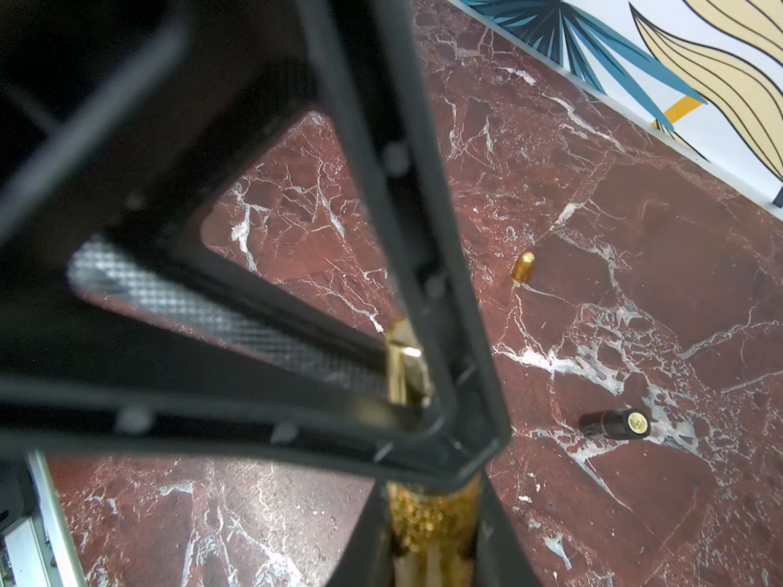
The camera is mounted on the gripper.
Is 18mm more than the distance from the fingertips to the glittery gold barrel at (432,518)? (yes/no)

No

